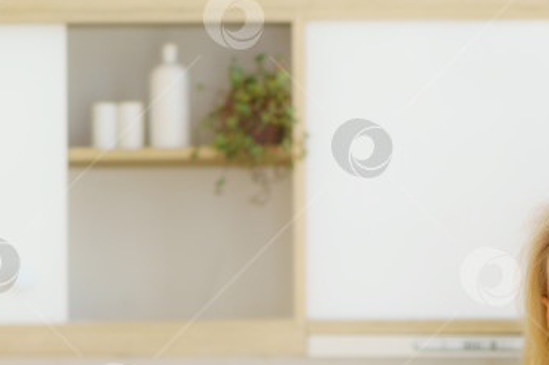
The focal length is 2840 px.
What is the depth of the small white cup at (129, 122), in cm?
412.7
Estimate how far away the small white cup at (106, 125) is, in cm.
412.0
